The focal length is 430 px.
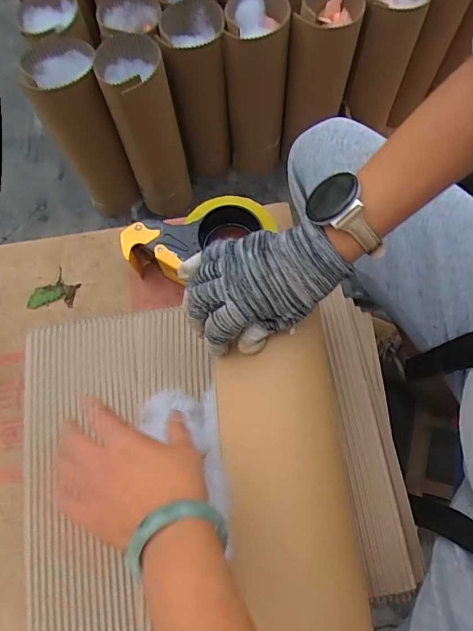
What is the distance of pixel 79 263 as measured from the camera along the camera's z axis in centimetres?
54.1

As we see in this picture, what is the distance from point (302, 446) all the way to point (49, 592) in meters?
0.255

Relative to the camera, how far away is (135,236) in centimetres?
48.3

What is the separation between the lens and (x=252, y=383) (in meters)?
0.364

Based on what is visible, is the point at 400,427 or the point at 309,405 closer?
the point at 309,405

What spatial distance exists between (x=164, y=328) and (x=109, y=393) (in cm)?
8.3

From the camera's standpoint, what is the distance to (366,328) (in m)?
0.493

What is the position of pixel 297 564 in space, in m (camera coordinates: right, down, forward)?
(0.045, 0.183, 0.316)

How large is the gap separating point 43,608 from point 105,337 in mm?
241

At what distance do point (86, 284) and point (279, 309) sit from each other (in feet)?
1.008

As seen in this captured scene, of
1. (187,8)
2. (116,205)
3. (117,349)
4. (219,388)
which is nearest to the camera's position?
(219,388)

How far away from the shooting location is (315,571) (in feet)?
1.048

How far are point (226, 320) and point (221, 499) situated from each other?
13.1 cm

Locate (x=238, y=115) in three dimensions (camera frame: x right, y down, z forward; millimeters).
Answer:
(4, -334, 722)

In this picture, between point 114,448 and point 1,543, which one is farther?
point 1,543

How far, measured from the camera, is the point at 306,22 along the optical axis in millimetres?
583

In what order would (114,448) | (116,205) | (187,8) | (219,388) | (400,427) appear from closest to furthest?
(114,448)
(219,388)
(187,8)
(400,427)
(116,205)

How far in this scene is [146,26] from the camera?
615 millimetres

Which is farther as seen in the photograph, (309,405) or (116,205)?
(116,205)

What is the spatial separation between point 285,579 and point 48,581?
0.219m

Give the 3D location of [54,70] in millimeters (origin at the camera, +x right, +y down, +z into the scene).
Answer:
(-245, -329, 587)

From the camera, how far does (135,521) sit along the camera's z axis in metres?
0.264

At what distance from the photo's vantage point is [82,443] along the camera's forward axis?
0.309m
